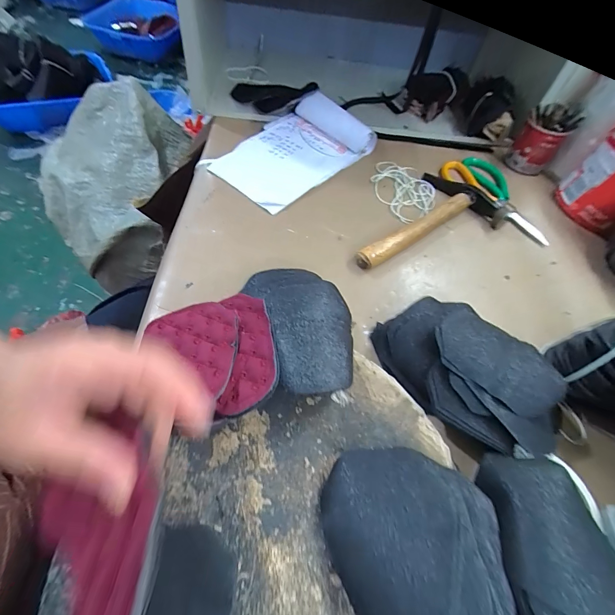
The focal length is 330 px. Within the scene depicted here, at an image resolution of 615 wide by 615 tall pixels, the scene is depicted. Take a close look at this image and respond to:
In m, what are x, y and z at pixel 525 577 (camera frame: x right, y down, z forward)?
(0.128, 0.159, 0.194)

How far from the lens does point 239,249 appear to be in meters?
0.400

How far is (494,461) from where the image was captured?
0.814 ft

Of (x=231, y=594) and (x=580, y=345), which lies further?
(x=580, y=345)

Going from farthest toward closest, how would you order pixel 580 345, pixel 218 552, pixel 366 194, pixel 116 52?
pixel 116 52, pixel 366 194, pixel 580 345, pixel 218 552

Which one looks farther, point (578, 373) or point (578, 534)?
point (578, 373)

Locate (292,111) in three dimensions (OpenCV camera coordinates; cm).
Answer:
(-2.4, -30.2, 50.9)

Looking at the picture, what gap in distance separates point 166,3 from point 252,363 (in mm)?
1720

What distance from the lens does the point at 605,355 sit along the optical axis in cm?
26.7

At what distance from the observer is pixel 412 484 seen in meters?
0.226

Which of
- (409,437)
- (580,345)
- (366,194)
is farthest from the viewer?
(366,194)

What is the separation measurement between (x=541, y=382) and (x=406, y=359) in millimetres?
106

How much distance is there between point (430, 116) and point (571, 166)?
228 millimetres

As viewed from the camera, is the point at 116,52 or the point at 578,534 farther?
the point at 116,52

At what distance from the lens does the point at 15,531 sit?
0.285 meters

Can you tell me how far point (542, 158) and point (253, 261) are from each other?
46.6 cm

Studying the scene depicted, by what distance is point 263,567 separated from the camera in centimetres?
21.8

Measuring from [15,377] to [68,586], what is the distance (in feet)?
0.480

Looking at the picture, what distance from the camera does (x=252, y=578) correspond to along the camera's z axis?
0.214m

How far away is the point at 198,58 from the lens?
0.438m

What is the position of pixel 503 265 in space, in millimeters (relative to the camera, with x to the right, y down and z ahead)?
(244, -52, 410)

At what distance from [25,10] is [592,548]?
239.9 cm

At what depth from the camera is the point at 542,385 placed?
0.873 feet
